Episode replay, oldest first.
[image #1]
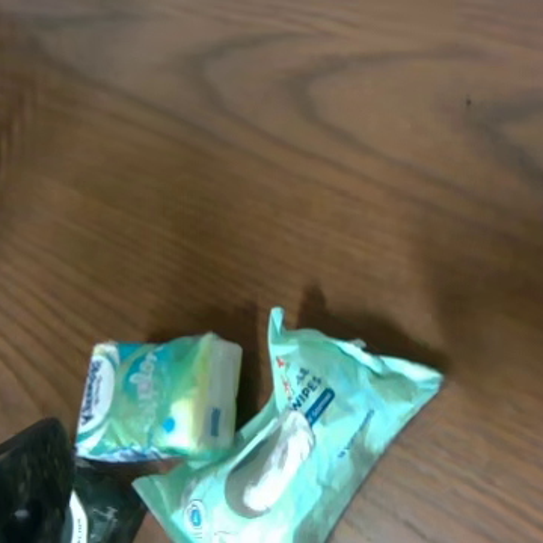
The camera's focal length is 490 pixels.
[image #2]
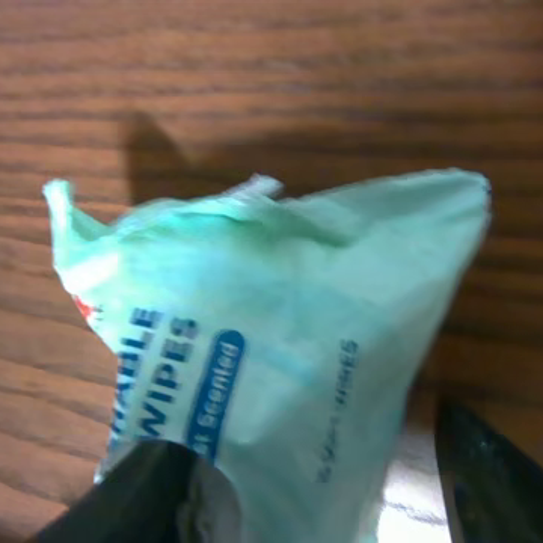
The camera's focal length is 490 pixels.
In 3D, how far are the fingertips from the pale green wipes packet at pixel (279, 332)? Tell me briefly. Approximately 3.3 cm.
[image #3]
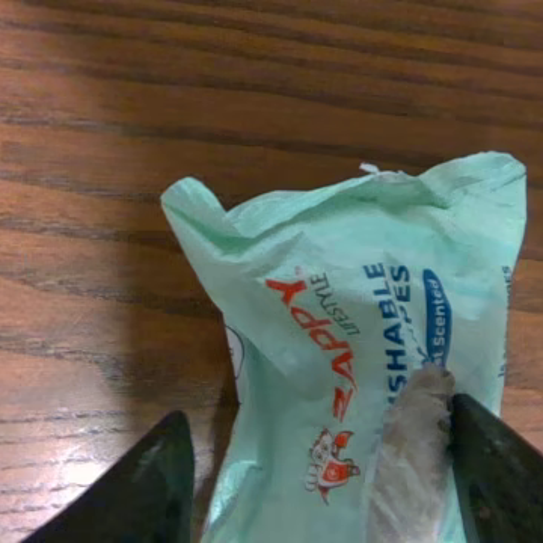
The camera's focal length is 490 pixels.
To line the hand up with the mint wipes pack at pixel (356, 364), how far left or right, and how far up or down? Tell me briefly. 1.0 cm right and 1.5 cm up, roughly.
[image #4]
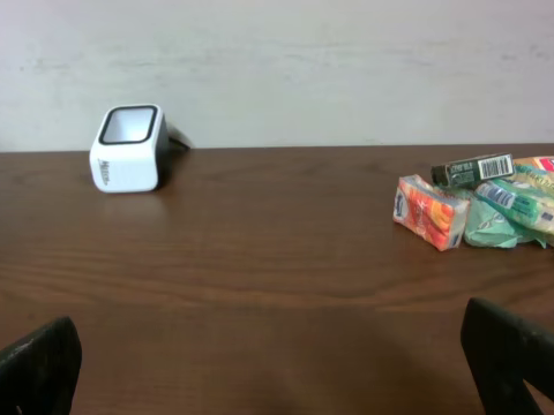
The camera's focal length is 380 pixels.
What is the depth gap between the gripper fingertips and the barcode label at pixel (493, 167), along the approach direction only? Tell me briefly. 28.3 cm or so.
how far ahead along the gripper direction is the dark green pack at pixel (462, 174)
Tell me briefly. Estimated 28.7 cm.
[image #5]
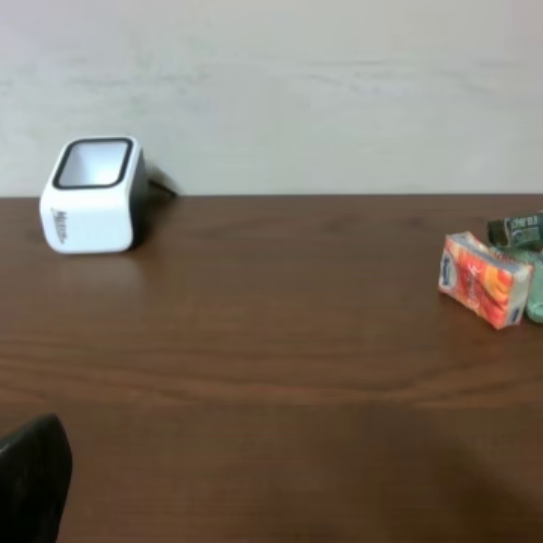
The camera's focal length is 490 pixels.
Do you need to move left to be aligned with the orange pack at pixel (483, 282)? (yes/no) no
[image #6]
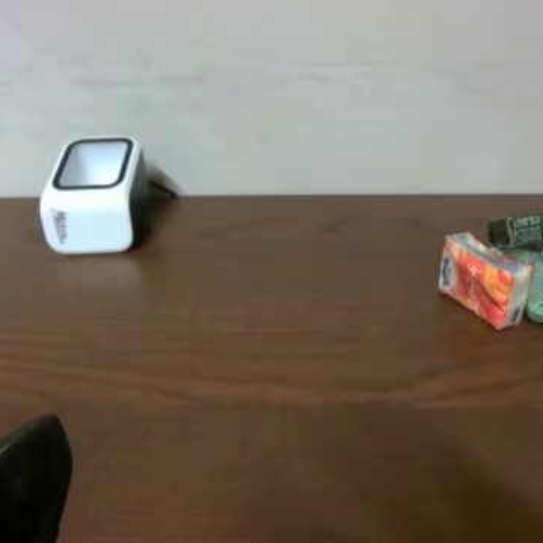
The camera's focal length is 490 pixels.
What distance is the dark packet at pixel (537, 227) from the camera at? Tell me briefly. Looks like 39.2 cm.
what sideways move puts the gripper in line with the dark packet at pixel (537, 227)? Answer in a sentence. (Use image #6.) I'd say 18.4 cm right.
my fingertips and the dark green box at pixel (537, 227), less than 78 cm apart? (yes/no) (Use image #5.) yes
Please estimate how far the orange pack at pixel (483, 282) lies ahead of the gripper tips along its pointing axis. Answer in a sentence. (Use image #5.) The orange pack at pixel (483, 282) is 26.1 cm ahead.
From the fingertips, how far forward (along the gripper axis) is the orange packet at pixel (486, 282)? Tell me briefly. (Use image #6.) Around 25.9 cm forward.
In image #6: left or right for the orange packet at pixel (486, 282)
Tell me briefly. Going by the photo, right.
